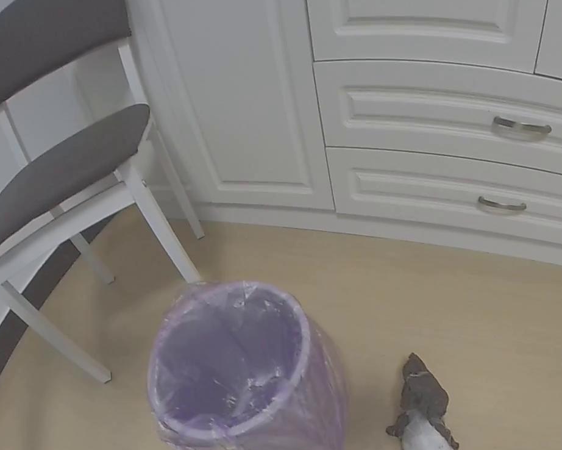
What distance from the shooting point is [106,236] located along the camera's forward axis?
126.9 centimetres

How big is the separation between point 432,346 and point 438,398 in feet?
0.569

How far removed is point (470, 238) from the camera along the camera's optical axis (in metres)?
0.686

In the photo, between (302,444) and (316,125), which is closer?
(302,444)

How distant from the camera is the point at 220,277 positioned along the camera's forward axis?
88.0 centimetres

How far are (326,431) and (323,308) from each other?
0.378 m

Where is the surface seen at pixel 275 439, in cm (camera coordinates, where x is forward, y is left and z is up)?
(30.8, 2.0, -23.2)

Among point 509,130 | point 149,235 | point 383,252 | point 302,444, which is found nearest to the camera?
point 302,444

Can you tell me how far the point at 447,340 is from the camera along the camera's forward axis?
53.8 centimetres

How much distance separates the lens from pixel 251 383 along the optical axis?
19.82 inches

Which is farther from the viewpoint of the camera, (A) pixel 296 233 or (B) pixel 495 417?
(A) pixel 296 233

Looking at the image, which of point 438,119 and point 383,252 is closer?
point 438,119

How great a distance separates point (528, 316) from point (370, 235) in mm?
458

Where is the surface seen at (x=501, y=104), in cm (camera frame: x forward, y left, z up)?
(47.7, -36.8, 24.2)

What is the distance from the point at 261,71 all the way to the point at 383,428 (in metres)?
0.736

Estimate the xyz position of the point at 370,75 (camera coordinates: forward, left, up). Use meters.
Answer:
(0.577, -0.150, 0.286)

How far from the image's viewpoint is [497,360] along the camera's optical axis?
466 millimetres

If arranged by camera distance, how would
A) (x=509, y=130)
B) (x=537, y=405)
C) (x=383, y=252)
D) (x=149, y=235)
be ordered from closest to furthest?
(x=537, y=405) → (x=509, y=130) → (x=383, y=252) → (x=149, y=235)

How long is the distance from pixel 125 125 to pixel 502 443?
2.903ft

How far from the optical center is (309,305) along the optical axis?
71.5cm

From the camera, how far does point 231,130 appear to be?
814 millimetres

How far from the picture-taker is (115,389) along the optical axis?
0.694 metres

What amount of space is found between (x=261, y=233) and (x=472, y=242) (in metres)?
0.598
